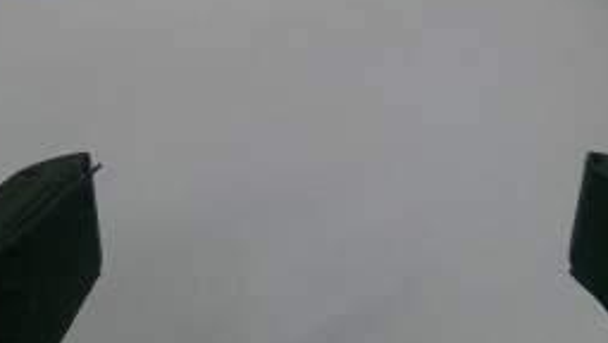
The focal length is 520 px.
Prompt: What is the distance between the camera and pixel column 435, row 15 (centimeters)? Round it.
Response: 33 cm

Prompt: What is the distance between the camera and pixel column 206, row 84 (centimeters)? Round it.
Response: 27 cm

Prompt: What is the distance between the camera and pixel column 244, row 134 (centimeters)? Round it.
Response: 24 cm

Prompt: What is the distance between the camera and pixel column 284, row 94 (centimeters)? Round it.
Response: 26 cm

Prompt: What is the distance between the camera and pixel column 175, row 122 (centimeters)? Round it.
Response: 25 cm

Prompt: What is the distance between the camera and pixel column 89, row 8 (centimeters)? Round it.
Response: 32 cm

